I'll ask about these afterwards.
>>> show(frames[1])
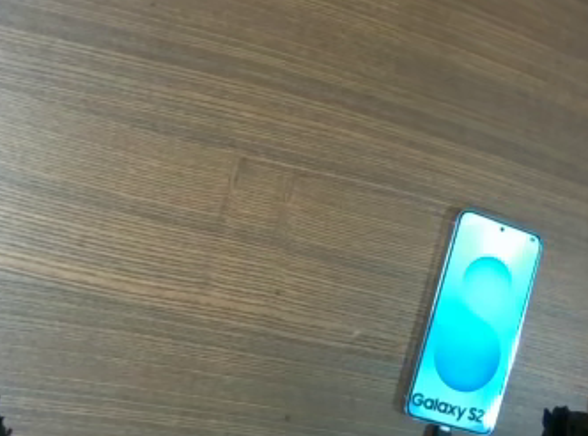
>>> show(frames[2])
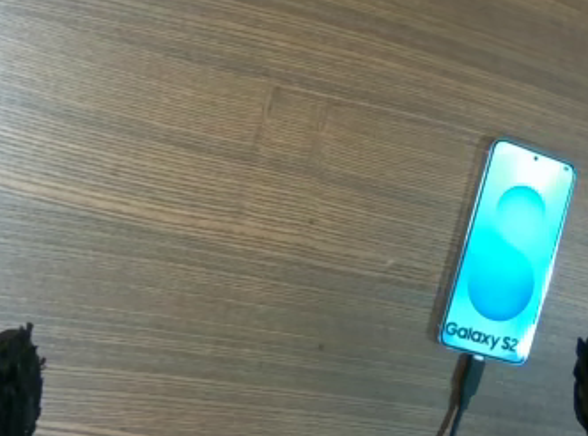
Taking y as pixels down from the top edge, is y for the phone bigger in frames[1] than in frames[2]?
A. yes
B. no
A. yes

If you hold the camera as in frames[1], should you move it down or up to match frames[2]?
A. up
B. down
B. down

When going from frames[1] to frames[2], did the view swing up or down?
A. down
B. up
A. down

